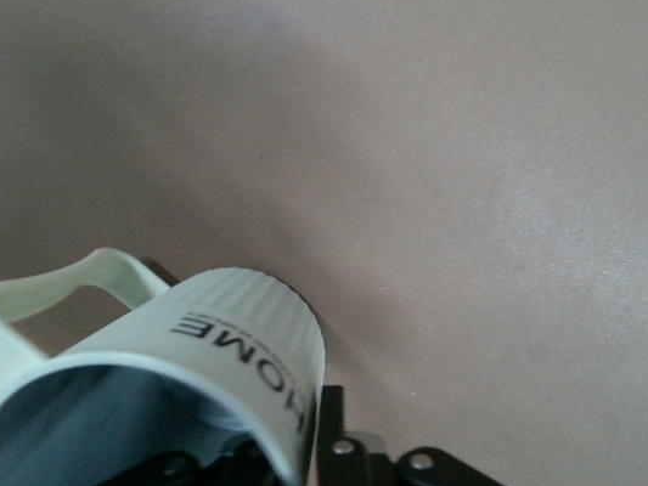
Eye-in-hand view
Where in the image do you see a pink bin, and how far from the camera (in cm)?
I can't find the pink bin in this picture.
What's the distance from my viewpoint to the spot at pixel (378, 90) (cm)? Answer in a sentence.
I'd say 18.0 centimeters.
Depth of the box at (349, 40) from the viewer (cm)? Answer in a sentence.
I don't see any box in this image.
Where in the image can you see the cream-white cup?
(195, 360)
